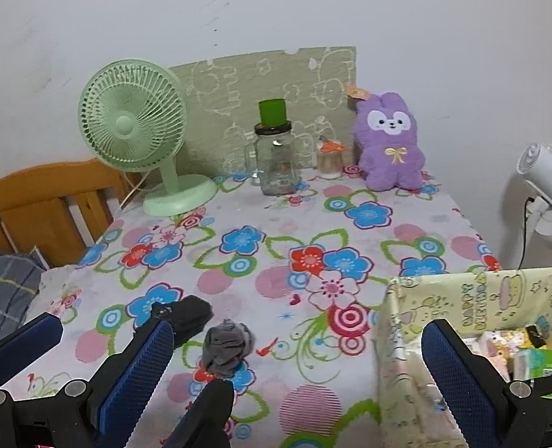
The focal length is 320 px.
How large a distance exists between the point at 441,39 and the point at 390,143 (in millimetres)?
301

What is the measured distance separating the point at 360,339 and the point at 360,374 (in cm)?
4.4

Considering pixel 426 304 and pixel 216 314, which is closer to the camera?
pixel 426 304

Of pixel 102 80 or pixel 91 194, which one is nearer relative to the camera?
pixel 102 80

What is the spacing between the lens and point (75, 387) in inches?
2.60

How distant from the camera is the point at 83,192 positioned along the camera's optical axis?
2.547 ft

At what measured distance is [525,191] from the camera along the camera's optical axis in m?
0.713

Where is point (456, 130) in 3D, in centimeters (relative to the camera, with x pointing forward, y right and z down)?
(65.7, 43.5, -23.2)

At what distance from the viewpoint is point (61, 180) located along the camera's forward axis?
75.3 centimetres

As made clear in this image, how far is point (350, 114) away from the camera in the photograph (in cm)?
66.9

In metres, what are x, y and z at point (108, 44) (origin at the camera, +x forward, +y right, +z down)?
(0.596, -0.410, -0.434)

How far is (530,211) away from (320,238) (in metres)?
0.550

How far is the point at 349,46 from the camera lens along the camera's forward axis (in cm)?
59.0

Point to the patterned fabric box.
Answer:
[428, 421]

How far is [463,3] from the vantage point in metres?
0.491

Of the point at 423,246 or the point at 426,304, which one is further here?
the point at 423,246

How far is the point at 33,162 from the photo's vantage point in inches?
29.97

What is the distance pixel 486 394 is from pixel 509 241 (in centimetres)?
100.9
